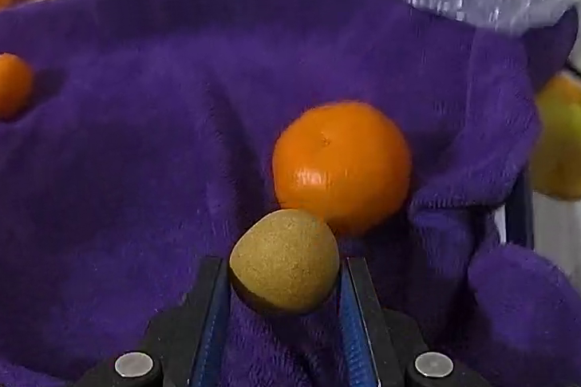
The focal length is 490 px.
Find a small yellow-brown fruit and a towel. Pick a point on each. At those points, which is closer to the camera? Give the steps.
Small yellow-brown fruit: pixel (284, 260), depth ~ 10.9 cm
Towel: pixel (131, 179), depth ~ 20.0 cm
Comparison: 10.9 < 20.0
Closer: small yellow-brown fruit
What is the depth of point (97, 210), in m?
0.19
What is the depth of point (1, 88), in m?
0.24
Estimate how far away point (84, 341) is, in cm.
15.3
